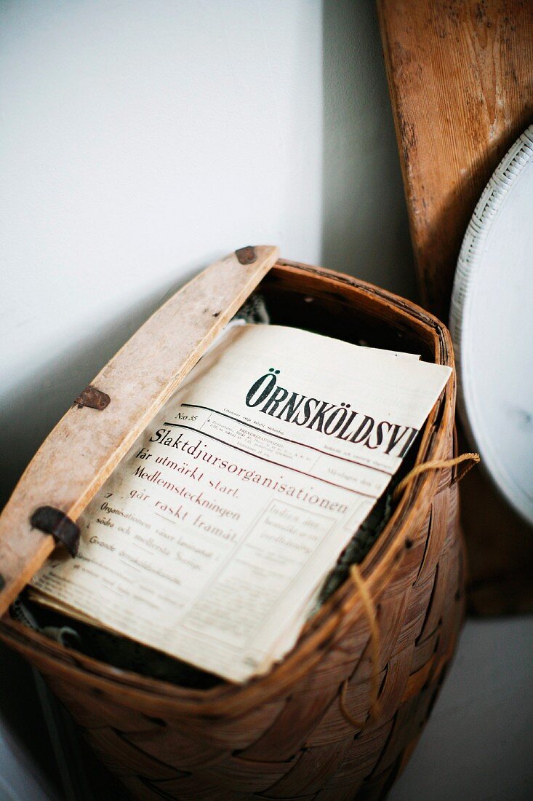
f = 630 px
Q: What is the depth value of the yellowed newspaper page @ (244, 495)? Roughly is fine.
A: roughly 41 cm
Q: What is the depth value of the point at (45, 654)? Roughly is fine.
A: roughly 35 cm
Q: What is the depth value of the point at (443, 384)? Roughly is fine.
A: roughly 43 cm
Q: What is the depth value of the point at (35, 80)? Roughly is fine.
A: roughly 41 cm
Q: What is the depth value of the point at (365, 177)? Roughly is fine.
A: roughly 57 cm
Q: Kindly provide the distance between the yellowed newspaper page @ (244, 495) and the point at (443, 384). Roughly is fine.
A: roughly 15 cm
